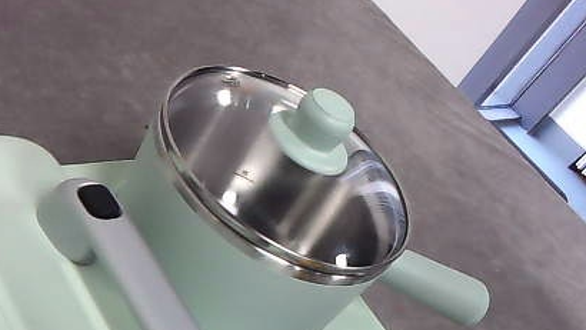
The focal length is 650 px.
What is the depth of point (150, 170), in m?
0.332
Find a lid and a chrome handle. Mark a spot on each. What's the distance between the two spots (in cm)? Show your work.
Lid: at (270, 159), depth ≈ 33.9 cm
Chrome handle: at (83, 220), depth ≈ 29.1 cm
Gap across the image ≈ 9.2 cm
Depth gap = 33.9 - 29.1 = 4.8 cm
Straight-line distance = √(gap across the image² + depth gap²) = √(9.2² + 4.8²) = 10.4 cm
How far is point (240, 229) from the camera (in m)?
0.306
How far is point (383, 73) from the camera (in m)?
0.903
